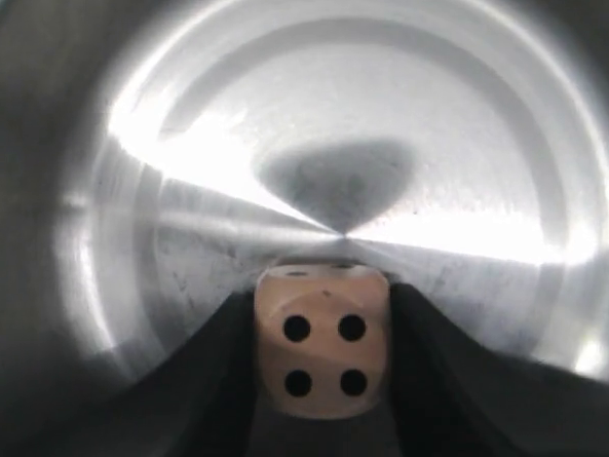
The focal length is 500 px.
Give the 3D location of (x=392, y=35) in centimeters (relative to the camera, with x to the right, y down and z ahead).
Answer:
(2.3, -5.1, 13.2)

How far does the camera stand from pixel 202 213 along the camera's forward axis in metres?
0.138

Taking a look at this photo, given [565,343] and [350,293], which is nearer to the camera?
[350,293]

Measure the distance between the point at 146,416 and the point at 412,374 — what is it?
2.06 inches

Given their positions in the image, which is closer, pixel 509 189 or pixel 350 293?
pixel 350 293

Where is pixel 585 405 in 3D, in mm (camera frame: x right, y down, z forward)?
(69, 43, 127)

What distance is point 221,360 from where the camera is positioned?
86 millimetres

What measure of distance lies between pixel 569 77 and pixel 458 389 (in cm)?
9.3

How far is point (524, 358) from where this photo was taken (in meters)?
0.135

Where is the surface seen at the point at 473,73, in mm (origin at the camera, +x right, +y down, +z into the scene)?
(44, -41, 132)

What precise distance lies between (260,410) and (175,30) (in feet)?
0.337

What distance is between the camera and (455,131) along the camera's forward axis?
134 millimetres

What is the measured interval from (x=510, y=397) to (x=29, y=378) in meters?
0.103

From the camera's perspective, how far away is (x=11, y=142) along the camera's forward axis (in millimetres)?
111

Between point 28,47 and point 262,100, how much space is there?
5.5cm

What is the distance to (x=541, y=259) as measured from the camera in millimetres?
134

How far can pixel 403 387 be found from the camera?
0.349 ft

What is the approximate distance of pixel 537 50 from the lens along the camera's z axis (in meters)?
0.128

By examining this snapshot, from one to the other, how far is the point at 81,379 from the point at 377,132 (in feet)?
0.326

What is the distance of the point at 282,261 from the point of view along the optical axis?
0.138 metres
